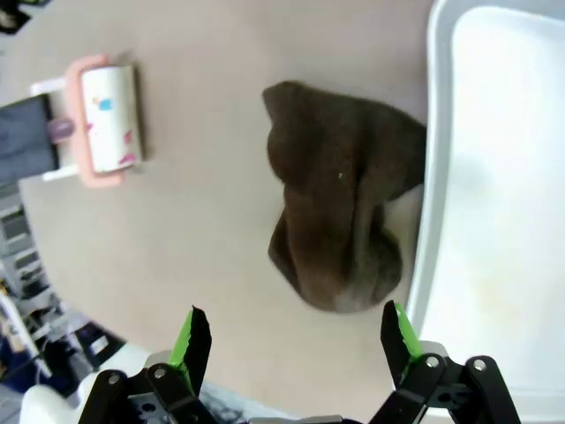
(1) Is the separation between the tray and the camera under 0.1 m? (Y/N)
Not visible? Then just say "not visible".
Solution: N
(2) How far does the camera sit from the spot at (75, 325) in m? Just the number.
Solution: 1.816
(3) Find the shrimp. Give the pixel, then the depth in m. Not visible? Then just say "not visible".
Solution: not visible
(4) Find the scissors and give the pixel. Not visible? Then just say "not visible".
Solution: not visible
